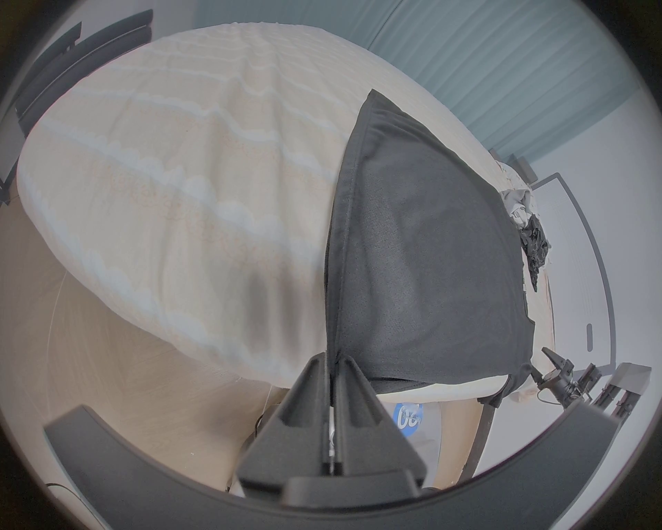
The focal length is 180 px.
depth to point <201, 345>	9 cm.
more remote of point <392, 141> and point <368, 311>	Point <392, 141>.
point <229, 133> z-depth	12 cm.
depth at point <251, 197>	11 cm.
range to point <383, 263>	14 cm.
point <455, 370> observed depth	15 cm.
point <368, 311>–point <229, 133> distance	18 cm.
